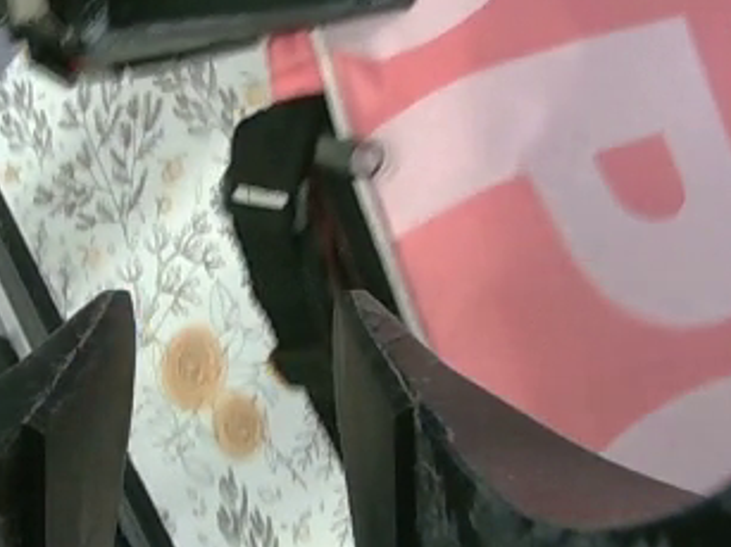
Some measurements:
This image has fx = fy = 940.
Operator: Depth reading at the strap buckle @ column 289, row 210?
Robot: 232mm
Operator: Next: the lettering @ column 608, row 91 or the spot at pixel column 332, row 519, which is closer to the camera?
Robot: the lettering @ column 608, row 91
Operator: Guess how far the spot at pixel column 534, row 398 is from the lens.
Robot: 212mm
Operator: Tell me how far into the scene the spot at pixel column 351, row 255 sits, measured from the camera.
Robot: 235mm
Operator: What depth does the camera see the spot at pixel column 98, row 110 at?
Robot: 524mm
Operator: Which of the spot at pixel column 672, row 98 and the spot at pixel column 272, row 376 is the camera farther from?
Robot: the spot at pixel column 272, row 376
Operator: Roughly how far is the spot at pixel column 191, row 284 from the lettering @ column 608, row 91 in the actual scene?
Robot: 281mm
